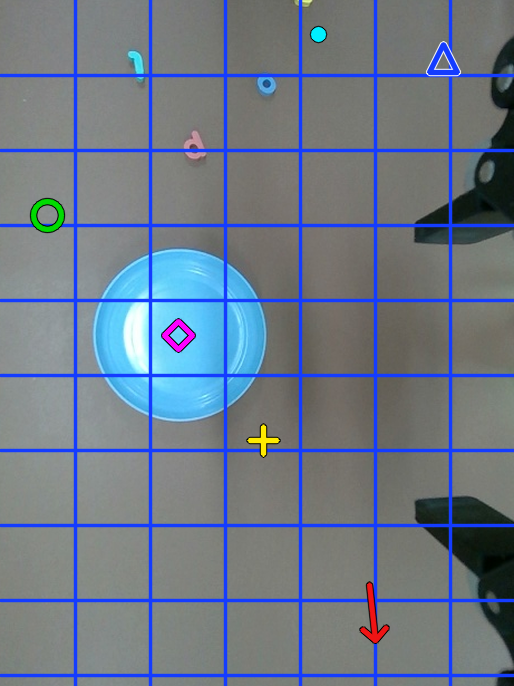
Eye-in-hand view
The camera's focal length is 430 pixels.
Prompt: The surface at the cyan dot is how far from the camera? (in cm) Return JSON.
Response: {"result_cm": 57.2}

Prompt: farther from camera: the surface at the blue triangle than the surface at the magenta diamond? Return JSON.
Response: {"result": true}

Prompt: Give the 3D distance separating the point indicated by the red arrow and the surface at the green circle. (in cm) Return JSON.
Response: {"result_cm": 68.0}

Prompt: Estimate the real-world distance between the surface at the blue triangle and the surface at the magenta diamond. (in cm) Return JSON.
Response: {"result_cm": 55.7}

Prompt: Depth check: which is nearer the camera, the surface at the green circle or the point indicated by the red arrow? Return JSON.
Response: {"result": "surface at the green circle"}

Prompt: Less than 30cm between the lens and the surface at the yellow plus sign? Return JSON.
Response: {"result": false}

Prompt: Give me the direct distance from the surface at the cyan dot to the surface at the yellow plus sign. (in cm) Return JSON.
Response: {"result_cm": 54.1}

